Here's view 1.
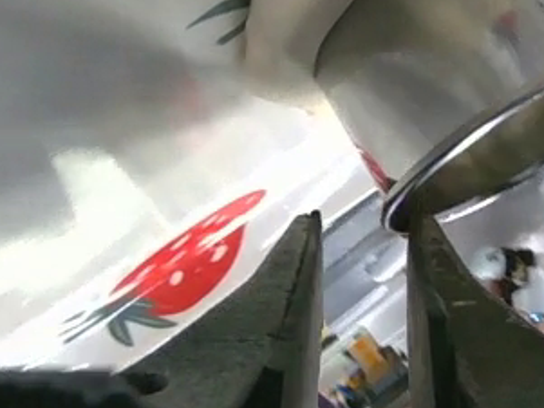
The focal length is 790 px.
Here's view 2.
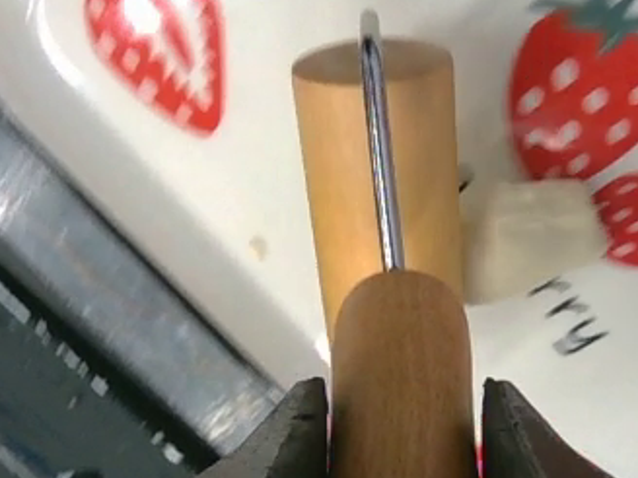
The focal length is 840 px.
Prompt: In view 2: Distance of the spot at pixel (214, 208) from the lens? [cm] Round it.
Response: 31 centimetres

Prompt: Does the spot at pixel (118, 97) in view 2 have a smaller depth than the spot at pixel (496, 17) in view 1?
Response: no

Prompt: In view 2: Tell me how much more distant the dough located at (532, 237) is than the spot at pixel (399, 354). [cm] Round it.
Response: 13 centimetres

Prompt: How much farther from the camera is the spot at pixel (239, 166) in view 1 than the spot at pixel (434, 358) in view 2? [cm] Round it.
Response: 4 centimetres

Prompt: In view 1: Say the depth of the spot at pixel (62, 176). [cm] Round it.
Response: 13 centimetres

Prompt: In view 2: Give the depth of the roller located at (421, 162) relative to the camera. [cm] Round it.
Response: 20 centimetres

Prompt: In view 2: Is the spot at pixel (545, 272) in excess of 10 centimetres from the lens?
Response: yes

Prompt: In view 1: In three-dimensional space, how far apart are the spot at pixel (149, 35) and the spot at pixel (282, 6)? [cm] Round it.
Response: 2 centimetres

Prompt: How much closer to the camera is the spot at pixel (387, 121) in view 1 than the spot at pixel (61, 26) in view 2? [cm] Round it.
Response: 16 centimetres

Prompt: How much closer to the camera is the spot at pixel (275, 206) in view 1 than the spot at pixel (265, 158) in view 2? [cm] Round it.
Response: 5 centimetres

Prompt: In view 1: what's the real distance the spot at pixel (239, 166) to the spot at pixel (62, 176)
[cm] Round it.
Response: 6 centimetres

